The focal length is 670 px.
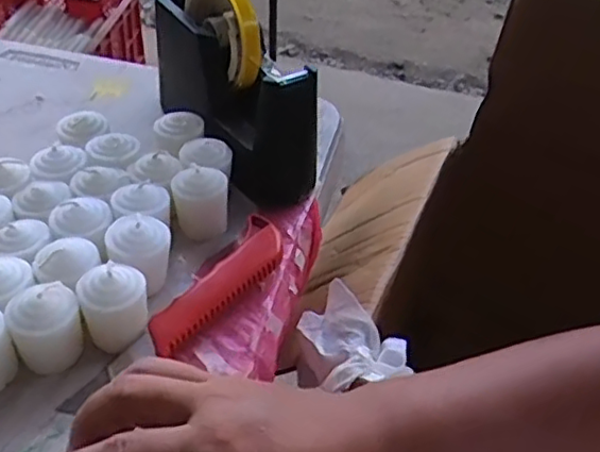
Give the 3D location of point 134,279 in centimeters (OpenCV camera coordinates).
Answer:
(-9.6, 3.1, 39.8)

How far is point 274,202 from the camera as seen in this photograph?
0.512 metres

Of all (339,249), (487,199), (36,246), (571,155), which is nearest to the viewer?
(36,246)

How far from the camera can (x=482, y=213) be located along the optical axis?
0.796m

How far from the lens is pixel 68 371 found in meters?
0.396

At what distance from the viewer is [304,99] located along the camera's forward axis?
48.4cm

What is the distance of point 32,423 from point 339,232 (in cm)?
34.2

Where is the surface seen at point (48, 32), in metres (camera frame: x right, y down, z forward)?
(-0.706, -0.543, 1.952)

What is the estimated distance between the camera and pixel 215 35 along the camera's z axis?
1.670 feet

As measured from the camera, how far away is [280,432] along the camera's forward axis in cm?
28.0

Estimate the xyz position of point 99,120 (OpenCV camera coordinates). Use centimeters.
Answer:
(-15.1, -7.9, 52.1)

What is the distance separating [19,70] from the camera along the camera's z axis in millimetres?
649

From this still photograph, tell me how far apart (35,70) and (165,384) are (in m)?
0.463

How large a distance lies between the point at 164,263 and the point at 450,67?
2.104m

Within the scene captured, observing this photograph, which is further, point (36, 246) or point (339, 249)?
point (339, 249)

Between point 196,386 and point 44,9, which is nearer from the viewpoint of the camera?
point 196,386

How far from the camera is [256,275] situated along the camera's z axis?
452mm

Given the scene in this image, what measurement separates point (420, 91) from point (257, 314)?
1.980 meters

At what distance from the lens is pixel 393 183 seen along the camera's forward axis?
0.623m

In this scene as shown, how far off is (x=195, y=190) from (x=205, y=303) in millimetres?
85

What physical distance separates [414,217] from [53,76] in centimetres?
35.7

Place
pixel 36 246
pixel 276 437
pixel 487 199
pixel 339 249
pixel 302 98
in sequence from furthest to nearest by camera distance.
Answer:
pixel 487 199 > pixel 339 249 > pixel 302 98 > pixel 36 246 > pixel 276 437

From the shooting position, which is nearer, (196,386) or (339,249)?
(196,386)
